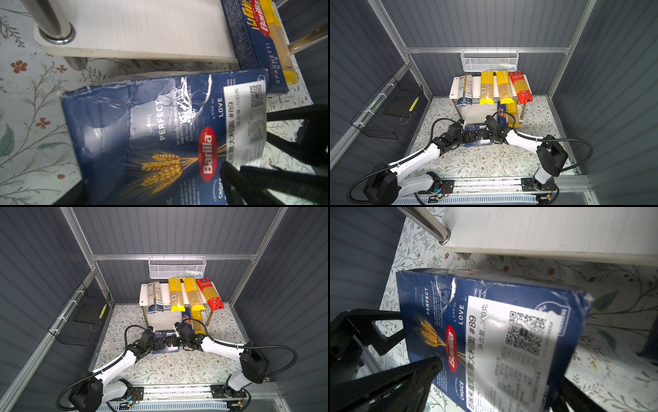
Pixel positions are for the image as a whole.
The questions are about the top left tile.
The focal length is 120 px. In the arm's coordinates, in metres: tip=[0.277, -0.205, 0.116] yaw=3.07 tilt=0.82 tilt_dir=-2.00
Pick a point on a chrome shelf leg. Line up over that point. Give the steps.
Chrome shelf leg: at (51, 19)
Where the gripper would land: (163, 168)
Offset right in the picture ≈ -0.102 m
Offset up in the picture ≈ 0.117 m
Picture right, in the arm's axes = (cos(yaw), sin(yaw)) = (cos(3.07), sin(3.07)) = (-0.997, 0.072)
Picture up, in the arm's axes = (-sin(yaw), cos(yaw)) = (-0.072, -0.997)
Move = offset right × picture right + offset up × picture up = -0.102 × (-0.997, 0.072) + 0.117 × (-0.072, -0.997) = (0.093, -0.124) m
Target = tip + move = (0.277, -0.205) + (0.093, -0.124) = (0.370, -0.329) m
Length of the move = √(0.093² + (-0.124)²) = 0.155 m
Lined up already (within 0.02 m)? 0.155 ≥ 0.02, so no
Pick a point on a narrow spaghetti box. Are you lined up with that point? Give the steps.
Narrow spaghetti box: at (262, 53)
Where the gripper would land: (163, 168)
Offset right in the picture ≈ 0.177 m
Offset up in the picture ≈ 0.150 m
Picture right, in the arm's axes = (cos(yaw), sin(yaw)) = (cos(3.07), sin(3.07)) = (-0.997, 0.072)
Picture up, in the arm's axes = (-sin(yaw), cos(yaw)) = (-0.072, -0.997)
Move = offset right × picture right + offset up × picture up = 0.177 × (-0.997, 0.072) + 0.150 × (-0.072, -0.997) = (-0.187, -0.137) m
Target = tip + move = (0.277, -0.205) + (-0.187, -0.137) = (0.090, -0.342) m
Length of the move = √((-0.187)² + (-0.137)²) = 0.232 m
Lined up (within 0.02 m)? 0.232 ≥ 0.02, so no
